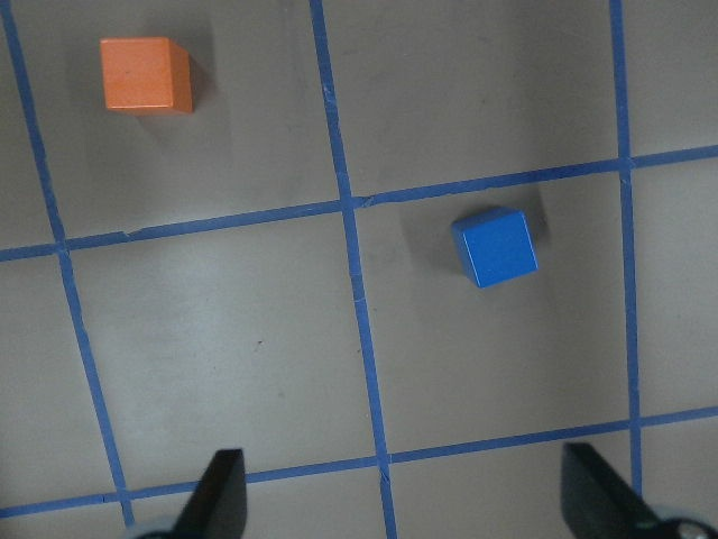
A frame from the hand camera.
what depth is the point at (405, 268) at
I need it in cm. -> about 45.3 centimetres
Need depth of the point at (281, 107) from the camera. I need it in cm. -> about 42.5 centimetres
Compute the depth of the point at (208, 46) in camera coordinates. I need it in cm. -> about 41.5 centimetres
Tell me the distance from the viewpoint to the point at (61, 164). I need it in cm. -> about 42.9 centimetres
The point at (152, 411) — depth, in cm? -> about 47.2 centimetres
How far into the scene is the point at (18, 363), counting from the camera, in cm? -> about 46.0 centimetres
